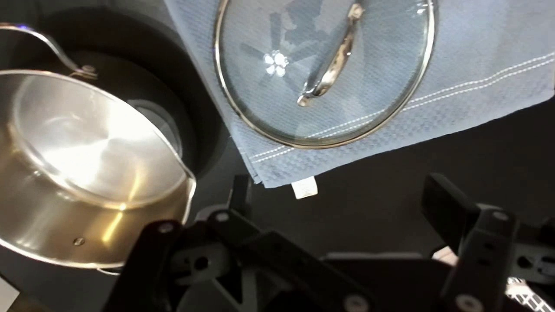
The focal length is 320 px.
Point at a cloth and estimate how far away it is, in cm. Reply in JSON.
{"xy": [490, 74], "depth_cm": 39.6}
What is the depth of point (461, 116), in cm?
42.6
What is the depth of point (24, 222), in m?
0.406
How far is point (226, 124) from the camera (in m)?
0.429
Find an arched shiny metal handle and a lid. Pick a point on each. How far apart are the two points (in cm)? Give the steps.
Arched shiny metal handle: pixel (321, 81), depth ≈ 32.8 cm
Lid: pixel (286, 42), depth ≈ 36.7 cm
Difference in the image plane ≈ 6.5 cm
Depth difference = 36.7 - 32.8 = 3.9 cm
Straight-line distance = √(difference in the image plane² + depth difference²) = √(6.5² + 3.9²) = 7.6 cm
